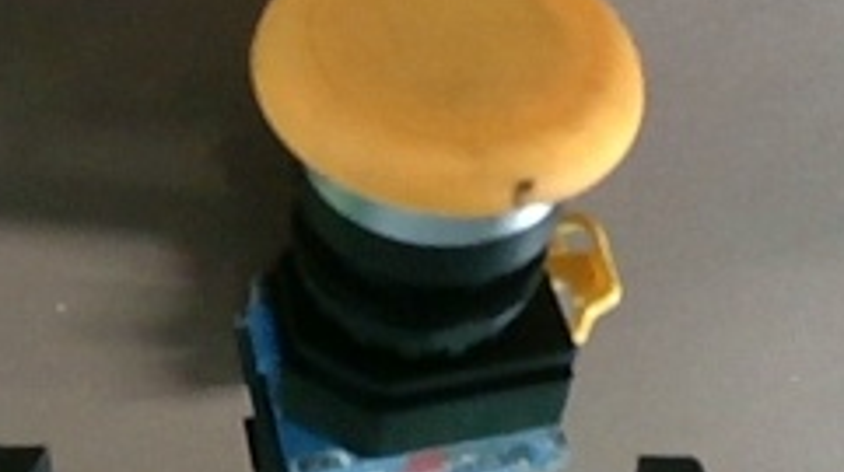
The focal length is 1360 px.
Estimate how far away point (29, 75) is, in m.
0.143
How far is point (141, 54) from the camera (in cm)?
14.5
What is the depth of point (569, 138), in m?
0.124
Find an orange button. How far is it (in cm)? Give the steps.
Position in the image: (443, 71)
Opposite edges: (253, 73), (639, 73)
Apparent size = 639 − 253 = 386 px
Real size ≈ 3.7 cm
Distance from the camera = focal length × real size / apparent size = 1360 × 3.7 / 386 = 13.0 cm
